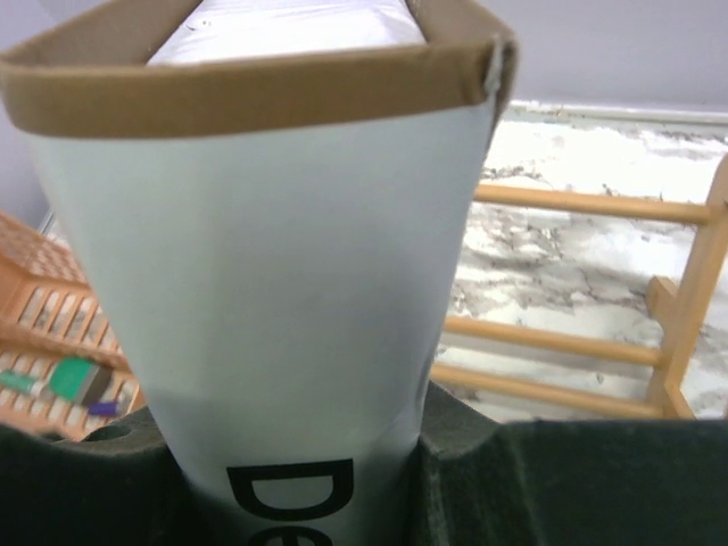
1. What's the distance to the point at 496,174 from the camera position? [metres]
0.550
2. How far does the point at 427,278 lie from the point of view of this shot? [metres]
0.059
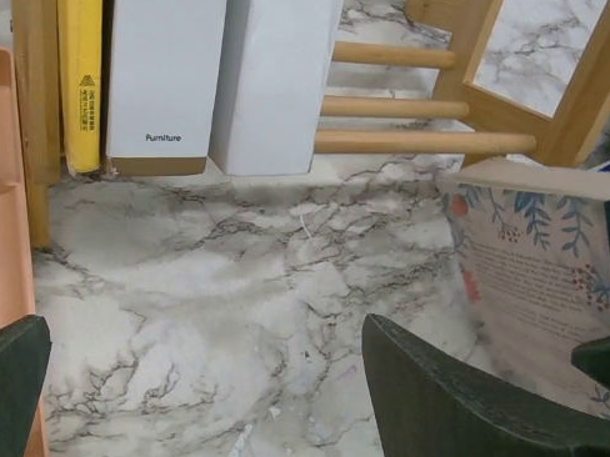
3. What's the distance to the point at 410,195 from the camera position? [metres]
0.470
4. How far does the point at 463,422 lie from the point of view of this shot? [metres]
0.090
